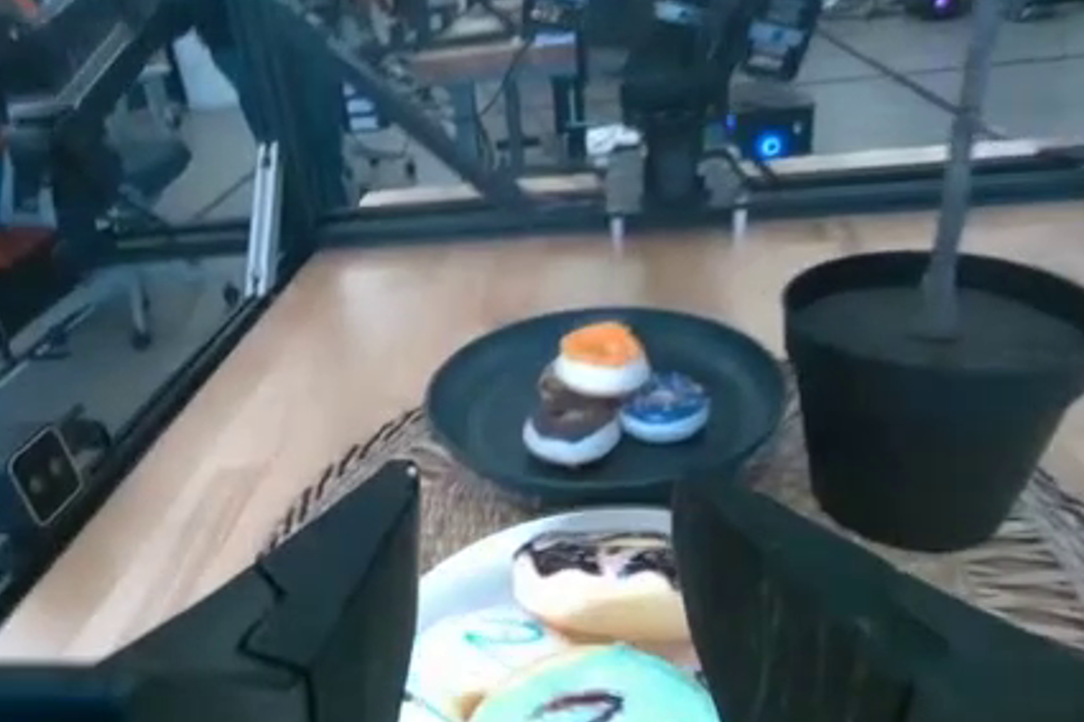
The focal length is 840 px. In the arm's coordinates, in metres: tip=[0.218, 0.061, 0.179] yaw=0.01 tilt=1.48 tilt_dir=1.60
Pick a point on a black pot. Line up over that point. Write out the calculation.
Black pot: at (947, 394)
Going straight down, the gripper lands: below the picture
Offset right in the picture ≈ 0.158 m
Offset up in the picture ≈ 0.183 m
Picture right, in the arm's axes = (cos(yaw), sin(yaw)) = (cos(0.01), sin(0.01)) = (1.000, 0.010)
Picture up, in the arm's axes = (-sin(yaw), cos(yaw)) = (-0.010, 1.000)
Move = offset right · picture right + offset up · picture up = 0.158 · (1.000, 0.010) + 0.183 · (-0.010, 1.000) = (0.156, 0.185) m
New position = tip + move = (0.218, 0.061) + (0.156, 0.185) = (0.374, 0.246) m
Length of the move = √(0.156² + 0.185²) = 0.242 m
Lined up before moving (within 0.02 m)? 0.242 ≥ 0.02, so no
